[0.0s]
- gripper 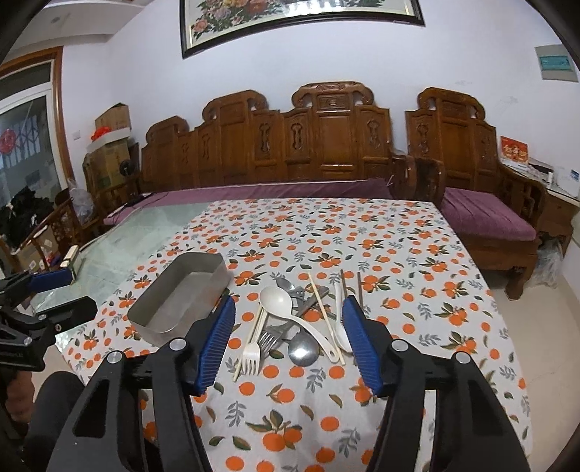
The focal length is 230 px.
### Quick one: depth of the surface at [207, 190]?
59.9 inches

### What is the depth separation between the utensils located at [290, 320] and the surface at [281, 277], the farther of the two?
3.9 inches

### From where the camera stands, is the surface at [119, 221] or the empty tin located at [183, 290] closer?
the empty tin located at [183, 290]

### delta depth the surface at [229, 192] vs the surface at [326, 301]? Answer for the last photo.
40.5 inches

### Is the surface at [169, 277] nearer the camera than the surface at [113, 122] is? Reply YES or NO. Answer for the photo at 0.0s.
YES

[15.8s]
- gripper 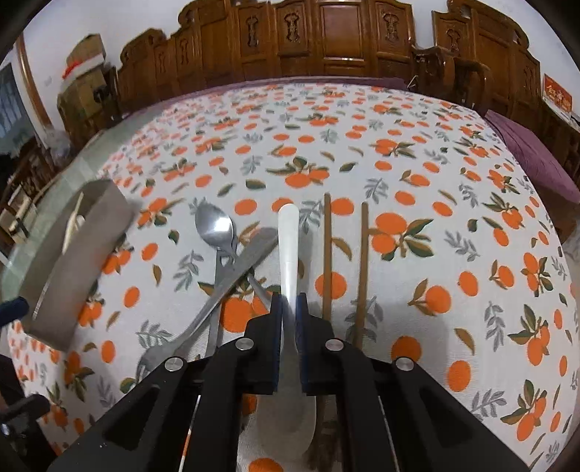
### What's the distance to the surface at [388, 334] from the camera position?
4.8 inches

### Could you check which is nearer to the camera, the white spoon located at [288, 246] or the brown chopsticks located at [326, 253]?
the white spoon

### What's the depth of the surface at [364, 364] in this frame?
2.6 inches

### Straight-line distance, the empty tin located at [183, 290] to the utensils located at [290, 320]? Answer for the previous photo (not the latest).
9.4 inches

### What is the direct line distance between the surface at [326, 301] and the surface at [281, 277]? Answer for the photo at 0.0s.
4.3 inches

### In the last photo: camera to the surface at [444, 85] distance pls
15.0 inches

